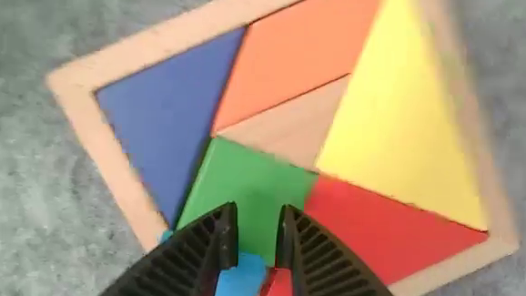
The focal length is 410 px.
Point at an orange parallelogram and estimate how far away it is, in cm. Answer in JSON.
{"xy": [306, 44], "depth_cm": 13.1}
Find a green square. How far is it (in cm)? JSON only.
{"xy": [247, 176], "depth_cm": 13.6}
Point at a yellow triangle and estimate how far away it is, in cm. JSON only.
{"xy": [397, 117], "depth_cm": 13.9}
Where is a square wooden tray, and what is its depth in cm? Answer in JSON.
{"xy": [242, 15], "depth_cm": 12.8}
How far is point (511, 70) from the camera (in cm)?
15.4
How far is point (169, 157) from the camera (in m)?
0.133
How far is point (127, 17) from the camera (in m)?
0.133
